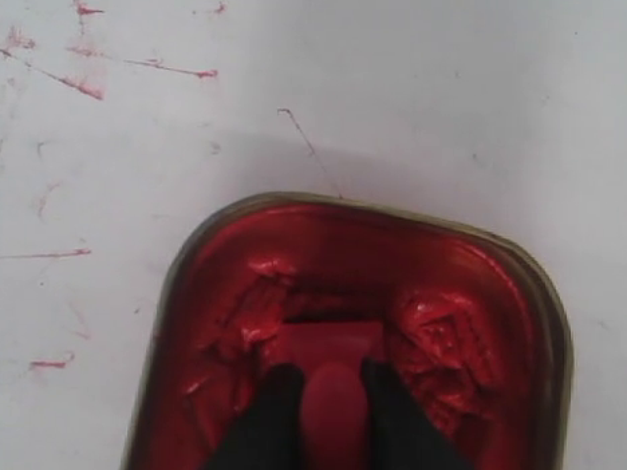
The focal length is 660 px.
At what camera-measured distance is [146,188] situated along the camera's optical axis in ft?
0.58

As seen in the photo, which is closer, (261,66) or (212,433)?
(212,433)

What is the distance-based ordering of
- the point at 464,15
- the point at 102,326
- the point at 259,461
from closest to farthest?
the point at 259,461, the point at 102,326, the point at 464,15

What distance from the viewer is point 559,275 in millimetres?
177

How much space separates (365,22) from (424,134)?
0.04m

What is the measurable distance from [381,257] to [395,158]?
0.193 feet

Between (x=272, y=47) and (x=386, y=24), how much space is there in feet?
0.11

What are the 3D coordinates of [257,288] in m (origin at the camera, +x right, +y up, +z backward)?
(-0.011, -0.010, -0.128)

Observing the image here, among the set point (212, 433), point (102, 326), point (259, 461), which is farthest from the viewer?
point (102, 326)

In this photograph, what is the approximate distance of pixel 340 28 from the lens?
7.44 inches

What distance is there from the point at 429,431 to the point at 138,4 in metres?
0.15

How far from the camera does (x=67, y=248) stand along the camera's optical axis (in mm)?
172

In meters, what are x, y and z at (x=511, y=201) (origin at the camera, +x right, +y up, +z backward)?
(0.054, 0.009, -0.181)

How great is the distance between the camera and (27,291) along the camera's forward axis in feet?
0.56

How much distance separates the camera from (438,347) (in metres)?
0.13

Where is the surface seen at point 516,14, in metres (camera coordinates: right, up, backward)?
(0.059, 0.064, -0.193)

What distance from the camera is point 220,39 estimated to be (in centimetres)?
18.7

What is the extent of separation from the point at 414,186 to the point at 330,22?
54 millimetres

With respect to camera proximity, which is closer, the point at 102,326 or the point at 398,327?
the point at 398,327

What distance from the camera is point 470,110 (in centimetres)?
18.6

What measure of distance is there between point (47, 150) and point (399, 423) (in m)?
0.13

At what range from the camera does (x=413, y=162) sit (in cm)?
18.2

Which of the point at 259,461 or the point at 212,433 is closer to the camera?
the point at 259,461
